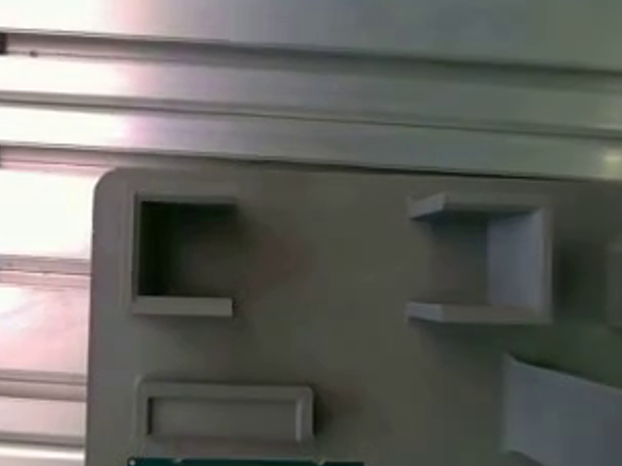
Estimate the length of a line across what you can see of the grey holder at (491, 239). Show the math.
Real size ≈ 3.8 cm
Edge pixels: (479, 193), (479, 323)
Size in the image = 323 - 193 = 130 px
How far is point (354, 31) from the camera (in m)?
0.29
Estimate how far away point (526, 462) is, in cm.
27.6
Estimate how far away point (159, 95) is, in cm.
28.8
